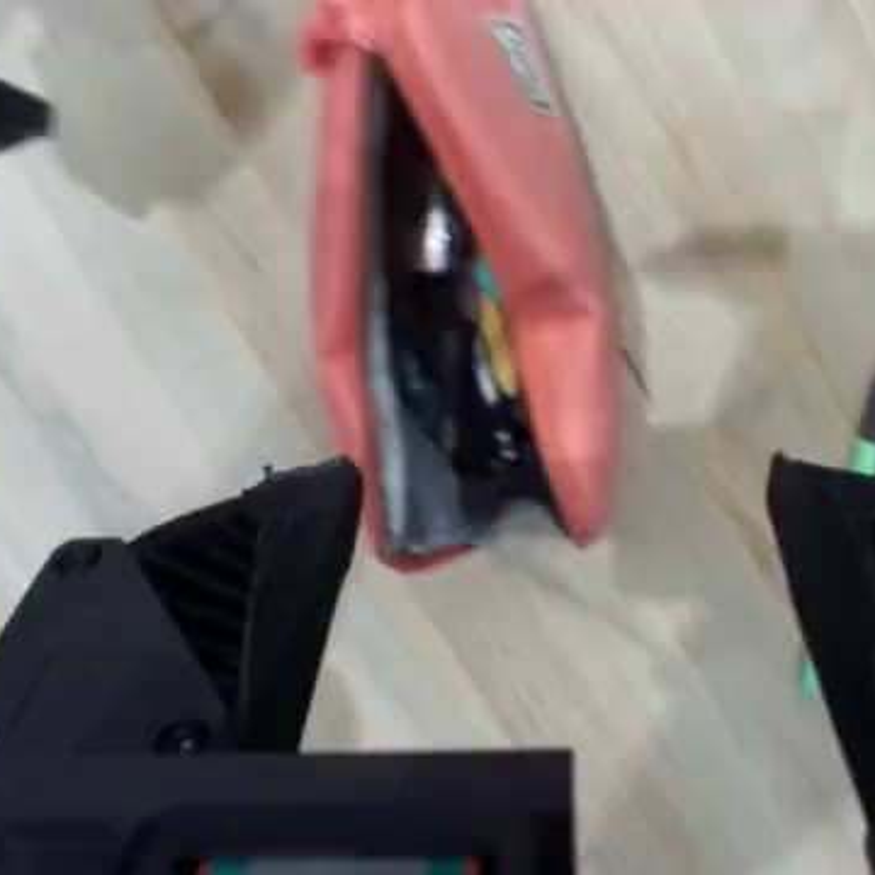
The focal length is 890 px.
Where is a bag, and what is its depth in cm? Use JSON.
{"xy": [465, 329], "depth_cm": 33.4}
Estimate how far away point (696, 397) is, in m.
0.362
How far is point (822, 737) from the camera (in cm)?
38.1
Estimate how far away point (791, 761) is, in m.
0.385
